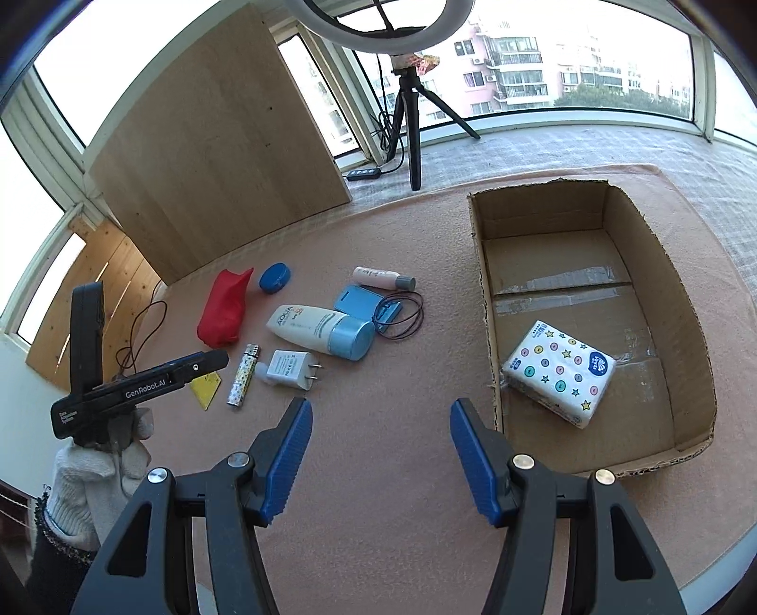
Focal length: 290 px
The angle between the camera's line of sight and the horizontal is 49°.
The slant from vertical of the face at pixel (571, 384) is 85°.
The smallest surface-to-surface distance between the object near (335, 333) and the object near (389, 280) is 0.046 m.
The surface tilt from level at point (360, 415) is 0°.
